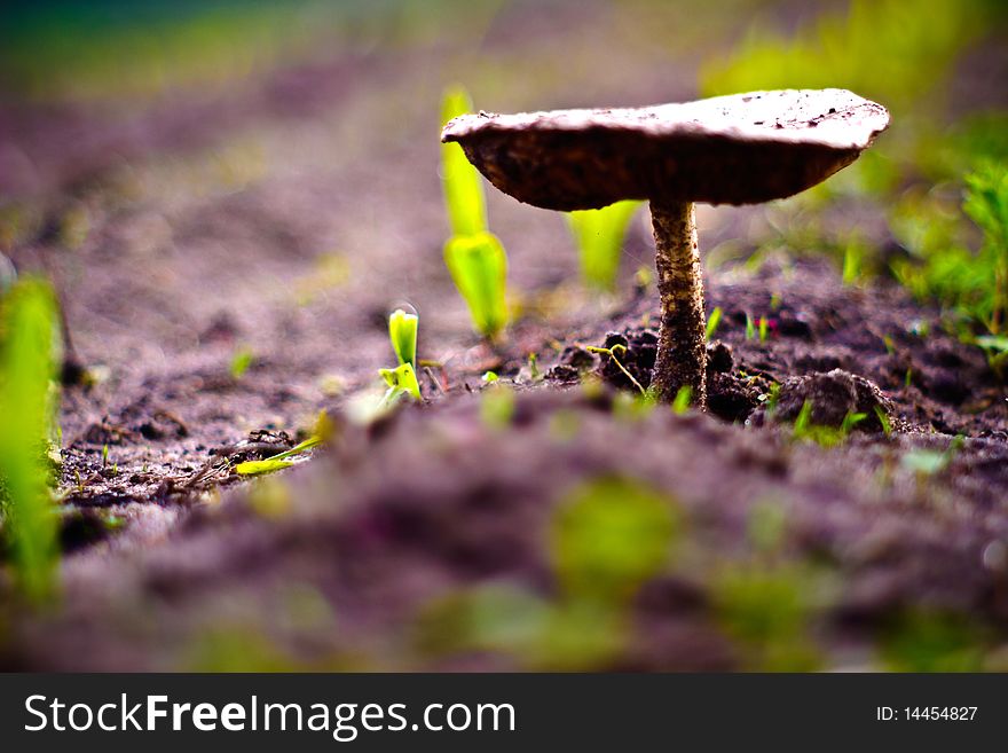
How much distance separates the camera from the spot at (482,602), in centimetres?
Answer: Around 11.3 centimetres
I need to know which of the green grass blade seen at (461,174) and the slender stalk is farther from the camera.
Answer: The green grass blade
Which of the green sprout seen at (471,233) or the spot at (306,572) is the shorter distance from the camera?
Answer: The spot at (306,572)
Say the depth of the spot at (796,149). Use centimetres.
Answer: Around 13.4 centimetres
